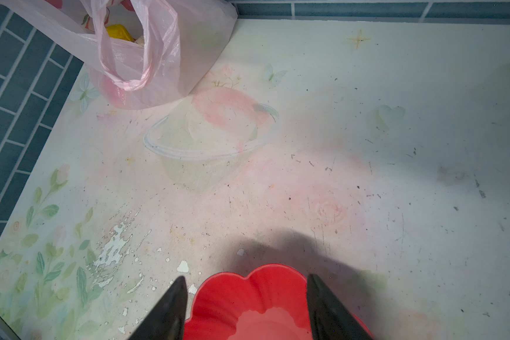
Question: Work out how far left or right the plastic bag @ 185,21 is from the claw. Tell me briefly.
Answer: Roughly 8.6 cm to the left.

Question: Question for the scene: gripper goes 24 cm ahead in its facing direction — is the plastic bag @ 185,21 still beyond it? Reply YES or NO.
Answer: YES

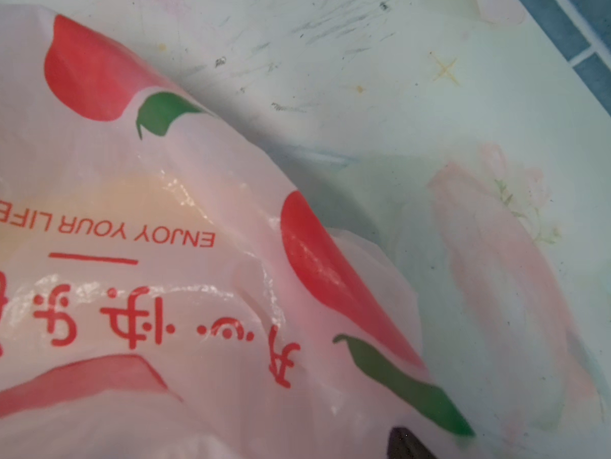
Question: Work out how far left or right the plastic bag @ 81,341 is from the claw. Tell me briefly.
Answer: Roughly 7.4 cm to the left.

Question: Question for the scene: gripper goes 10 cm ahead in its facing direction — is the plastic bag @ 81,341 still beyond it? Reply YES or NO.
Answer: NO

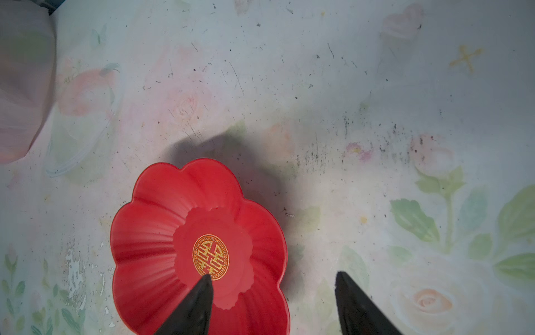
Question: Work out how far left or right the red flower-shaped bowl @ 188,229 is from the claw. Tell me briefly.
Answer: Roughly 12.1 cm to the left.

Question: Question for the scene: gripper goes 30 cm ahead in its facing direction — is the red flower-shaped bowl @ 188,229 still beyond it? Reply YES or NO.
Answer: NO

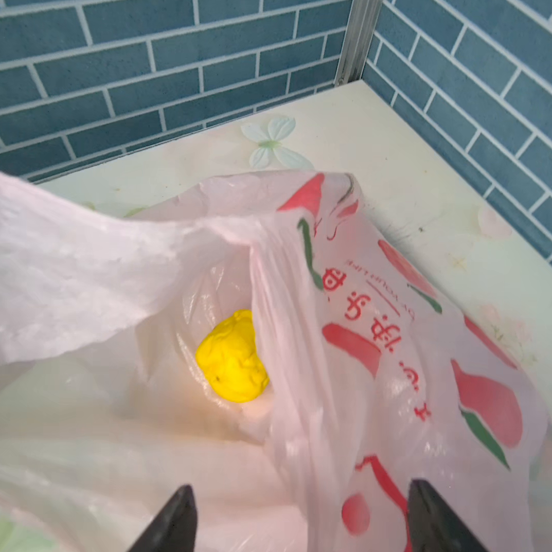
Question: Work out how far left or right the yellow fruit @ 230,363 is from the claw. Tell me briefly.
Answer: Roughly 5.1 cm to the left.

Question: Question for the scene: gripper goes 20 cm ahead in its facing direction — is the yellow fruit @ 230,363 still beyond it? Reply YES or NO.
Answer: NO

